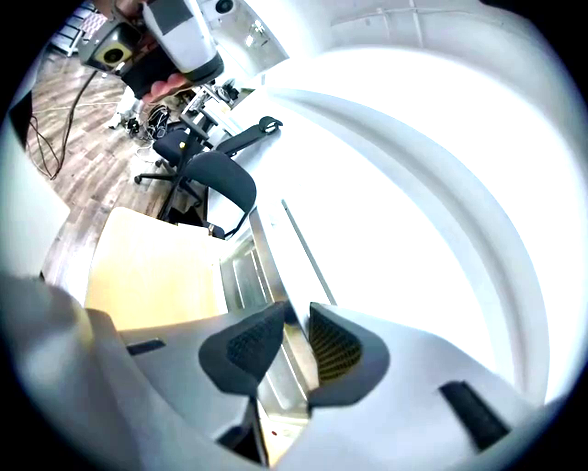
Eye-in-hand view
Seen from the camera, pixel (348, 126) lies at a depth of 27.5 inches.
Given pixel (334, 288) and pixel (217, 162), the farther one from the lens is pixel (217, 162).
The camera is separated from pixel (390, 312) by 15.3 inches.
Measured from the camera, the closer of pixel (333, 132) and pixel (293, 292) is pixel (293, 292).
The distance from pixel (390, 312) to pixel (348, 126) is 38.9 inches.
